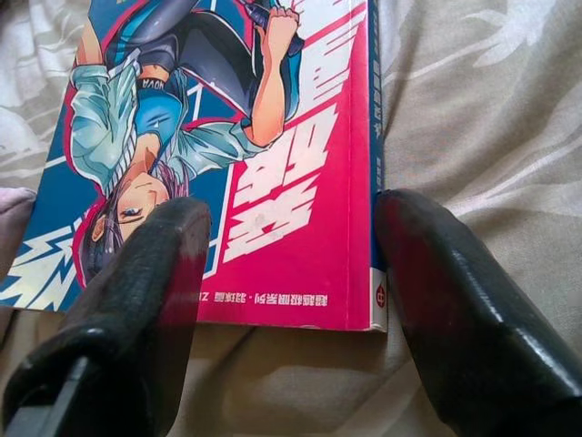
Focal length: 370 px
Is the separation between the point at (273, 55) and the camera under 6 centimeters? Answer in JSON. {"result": false}
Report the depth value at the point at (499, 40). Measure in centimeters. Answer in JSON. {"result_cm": 10.8}
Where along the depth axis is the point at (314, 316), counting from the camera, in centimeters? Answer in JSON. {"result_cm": 9.7}
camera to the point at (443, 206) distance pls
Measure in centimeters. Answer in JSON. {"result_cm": 9.7}
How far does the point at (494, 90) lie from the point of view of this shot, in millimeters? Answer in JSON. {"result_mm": 104}
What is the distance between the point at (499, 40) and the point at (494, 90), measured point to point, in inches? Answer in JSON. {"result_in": 0.7}
